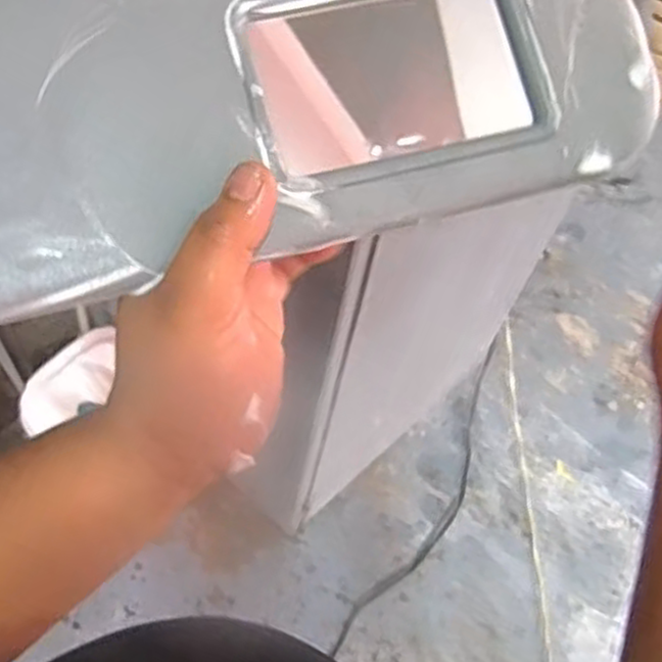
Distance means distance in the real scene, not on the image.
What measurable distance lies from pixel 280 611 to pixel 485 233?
2.790ft

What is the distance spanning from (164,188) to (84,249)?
0.040 metres

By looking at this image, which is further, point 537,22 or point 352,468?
point 352,468

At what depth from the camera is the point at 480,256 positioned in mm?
1119

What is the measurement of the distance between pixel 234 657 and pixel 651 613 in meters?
0.200

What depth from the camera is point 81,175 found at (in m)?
0.281

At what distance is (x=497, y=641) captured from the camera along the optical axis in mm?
1563

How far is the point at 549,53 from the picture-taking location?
34.1 cm

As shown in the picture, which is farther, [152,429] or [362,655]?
[362,655]

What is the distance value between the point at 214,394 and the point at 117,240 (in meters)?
0.070

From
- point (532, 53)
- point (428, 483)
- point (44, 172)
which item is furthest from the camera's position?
point (428, 483)

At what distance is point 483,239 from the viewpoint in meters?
1.065

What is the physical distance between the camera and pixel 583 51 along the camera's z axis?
0.344 metres

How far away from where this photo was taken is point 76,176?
0.281 m

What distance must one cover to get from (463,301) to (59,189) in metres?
0.986

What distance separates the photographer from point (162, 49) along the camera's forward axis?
11.65 inches

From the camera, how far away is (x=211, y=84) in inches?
11.77

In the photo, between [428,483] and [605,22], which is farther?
[428,483]

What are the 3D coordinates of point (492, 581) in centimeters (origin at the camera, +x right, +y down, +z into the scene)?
(31.6, 50.3, 161.9)

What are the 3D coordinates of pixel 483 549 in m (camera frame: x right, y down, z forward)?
(0.304, 0.446, 1.647)

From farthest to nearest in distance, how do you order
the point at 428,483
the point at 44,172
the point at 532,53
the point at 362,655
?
the point at 428,483
the point at 362,655
the point at 532,53
the point at 44,172

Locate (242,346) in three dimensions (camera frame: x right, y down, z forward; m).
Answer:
(-0.034, 0.006, 0.289)

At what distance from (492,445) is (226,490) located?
0.586 meters
